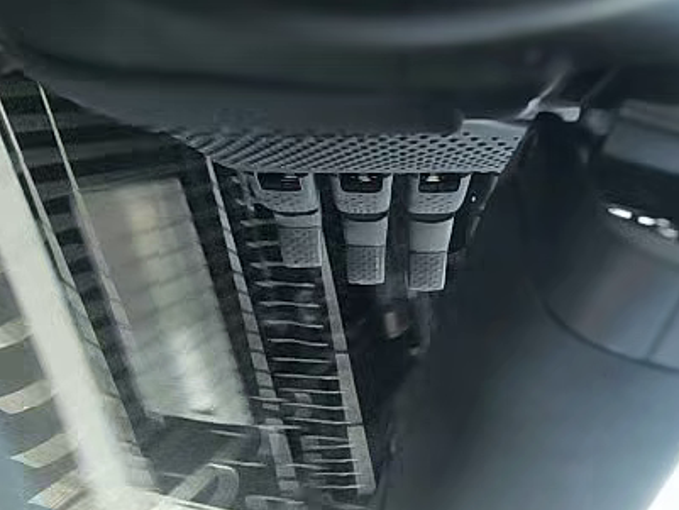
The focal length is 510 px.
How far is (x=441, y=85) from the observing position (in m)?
0.054

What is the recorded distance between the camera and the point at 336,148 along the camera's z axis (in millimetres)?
96

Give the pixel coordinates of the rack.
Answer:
(156, 261)

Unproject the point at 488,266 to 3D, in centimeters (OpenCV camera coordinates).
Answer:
(2.0, 0.2, 6.5)

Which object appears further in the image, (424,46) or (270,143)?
(270,143)

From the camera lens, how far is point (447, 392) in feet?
0.240

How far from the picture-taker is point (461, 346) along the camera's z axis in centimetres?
7.0

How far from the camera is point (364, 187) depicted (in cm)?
13.8

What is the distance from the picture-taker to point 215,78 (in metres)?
0.057

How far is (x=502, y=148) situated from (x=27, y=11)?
0.067 m

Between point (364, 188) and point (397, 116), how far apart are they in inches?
3.10

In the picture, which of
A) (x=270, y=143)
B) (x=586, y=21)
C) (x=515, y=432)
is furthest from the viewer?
(x=270, y=143)

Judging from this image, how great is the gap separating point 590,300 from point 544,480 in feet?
0.095

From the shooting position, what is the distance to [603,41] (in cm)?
4.7

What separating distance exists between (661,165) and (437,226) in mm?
98

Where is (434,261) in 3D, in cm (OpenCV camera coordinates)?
(3.0, 0.2, 15.8)

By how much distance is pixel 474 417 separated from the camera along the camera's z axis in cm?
7.0

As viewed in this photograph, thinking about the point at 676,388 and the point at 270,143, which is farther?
the point at 270,143
